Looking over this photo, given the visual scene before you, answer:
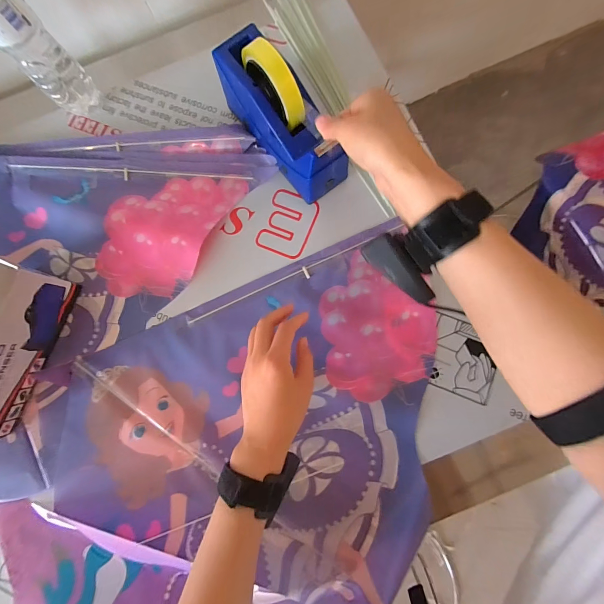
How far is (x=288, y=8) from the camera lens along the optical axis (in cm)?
47.2

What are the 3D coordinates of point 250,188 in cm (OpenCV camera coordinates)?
(-7.6, -16.4, 43.2)

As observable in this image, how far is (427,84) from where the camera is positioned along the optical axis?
96.9cm

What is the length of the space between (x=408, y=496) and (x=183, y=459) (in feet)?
0.91

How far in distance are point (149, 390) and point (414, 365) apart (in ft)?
1.13

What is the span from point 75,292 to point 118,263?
2.70 inches

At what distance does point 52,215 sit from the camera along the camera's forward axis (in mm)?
431

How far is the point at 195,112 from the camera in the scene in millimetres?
454

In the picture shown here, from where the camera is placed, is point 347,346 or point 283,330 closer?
point 283,330

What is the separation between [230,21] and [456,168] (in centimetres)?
77.3

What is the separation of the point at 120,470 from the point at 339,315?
341 millimetres

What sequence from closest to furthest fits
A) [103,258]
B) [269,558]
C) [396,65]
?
[269,558]
[103,258]
[396,65]

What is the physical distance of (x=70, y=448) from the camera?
1.291 feet

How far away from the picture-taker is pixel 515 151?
37.22 inches

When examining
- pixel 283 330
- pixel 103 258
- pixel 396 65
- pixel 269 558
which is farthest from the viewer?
pixel 396 65

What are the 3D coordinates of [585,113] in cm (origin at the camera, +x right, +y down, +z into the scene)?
(88.7, -59.5, 96.1)

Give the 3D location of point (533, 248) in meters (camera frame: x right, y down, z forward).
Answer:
(0.398, -0.093, 0.535)

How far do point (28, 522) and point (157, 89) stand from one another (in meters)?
0.63

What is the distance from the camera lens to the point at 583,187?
455 mm

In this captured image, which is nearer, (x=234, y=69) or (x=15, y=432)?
(x=234, y=69)

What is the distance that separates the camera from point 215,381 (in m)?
0.40

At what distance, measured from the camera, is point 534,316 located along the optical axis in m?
0.21

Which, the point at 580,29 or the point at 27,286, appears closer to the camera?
the point at 27,286
